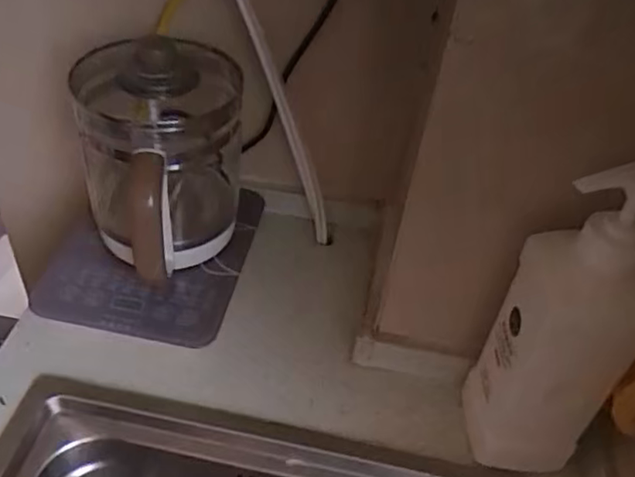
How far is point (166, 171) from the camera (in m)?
0.53
